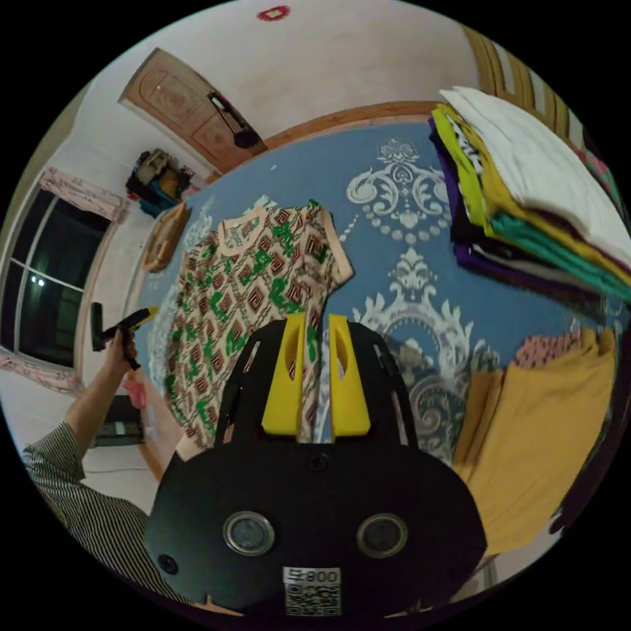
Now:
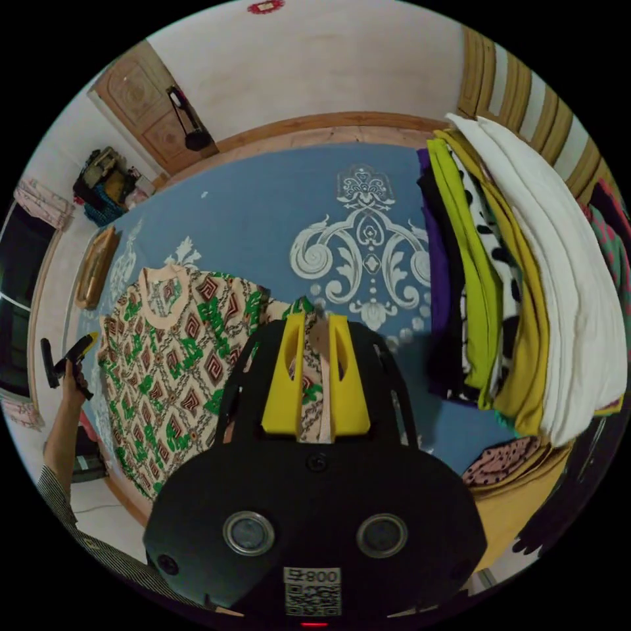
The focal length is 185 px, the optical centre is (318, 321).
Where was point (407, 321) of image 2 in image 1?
[434, 222]
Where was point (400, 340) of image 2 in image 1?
[430, 234]
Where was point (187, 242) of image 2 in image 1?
[264, 198]
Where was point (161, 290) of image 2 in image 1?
[239, 231]
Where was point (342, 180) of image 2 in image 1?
[379, 147]
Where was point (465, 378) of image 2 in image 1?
[472, 221]
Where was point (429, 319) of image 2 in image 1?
[450, 220]
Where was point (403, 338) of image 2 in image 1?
[433, 232]
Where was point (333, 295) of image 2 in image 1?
[379, 210]
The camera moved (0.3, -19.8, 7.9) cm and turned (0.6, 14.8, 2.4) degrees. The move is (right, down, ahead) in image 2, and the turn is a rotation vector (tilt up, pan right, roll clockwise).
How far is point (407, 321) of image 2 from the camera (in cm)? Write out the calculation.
Match in image 1: (434, 222)
Lens distortion: too large to triangulate
Depth ≈ 26.1 cm
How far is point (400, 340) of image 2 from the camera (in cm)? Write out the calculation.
Match in image 1: (430, 234)
Lens distortion: too large to triangulate
Depth ≈ 25.7 cm
